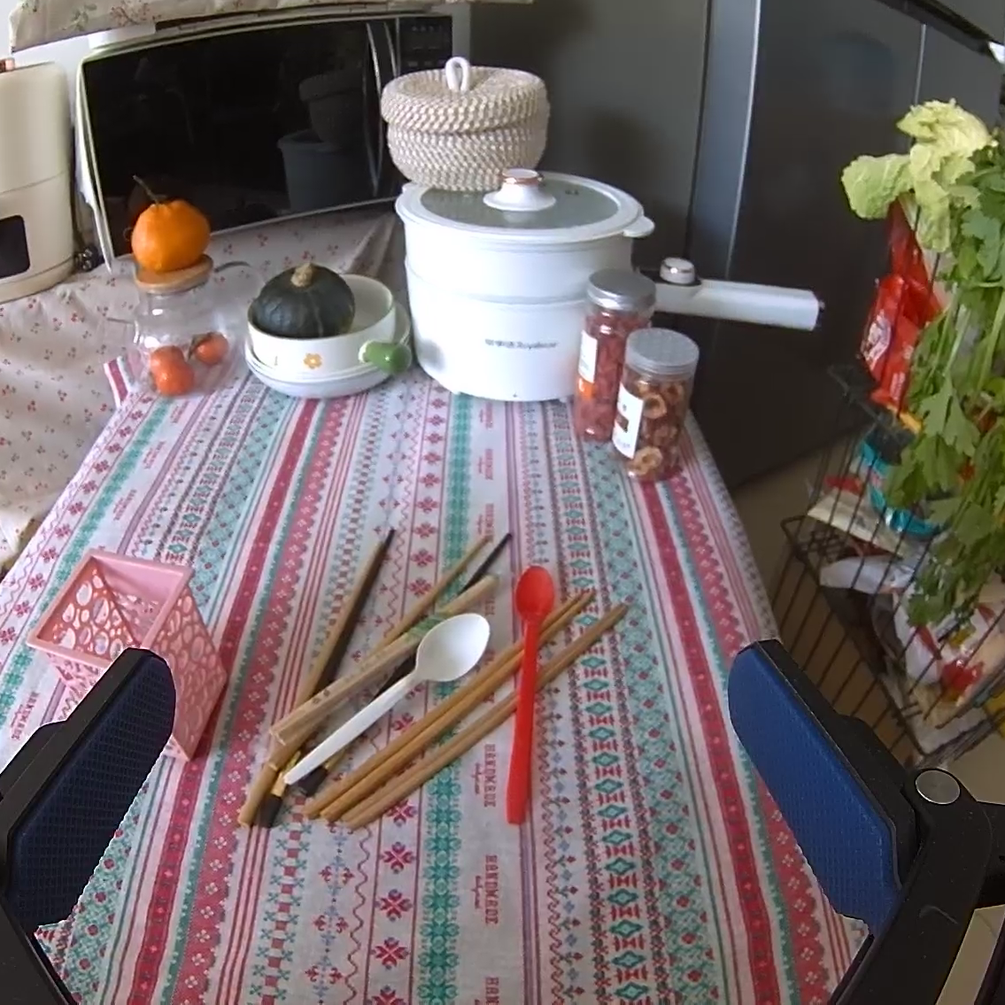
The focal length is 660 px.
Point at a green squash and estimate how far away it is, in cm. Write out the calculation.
Location: (308, 299)
Edges: (255, 300), (354, 300)
Span in pixels = 354 - 255 = 99 px
True span ~ 10.1 cm
Depth = focal length * true span / span in pixels = 660 * 10.1 / 99 = 67.3 cm
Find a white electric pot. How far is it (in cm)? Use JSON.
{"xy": [499, 267], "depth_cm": 54.3}
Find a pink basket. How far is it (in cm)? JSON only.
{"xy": [116, 603], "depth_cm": 36.4}
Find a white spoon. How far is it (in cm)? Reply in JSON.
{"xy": [455, 643], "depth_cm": 40.7}
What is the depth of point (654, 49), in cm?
66.1
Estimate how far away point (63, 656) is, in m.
0.287
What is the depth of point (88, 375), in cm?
76.7
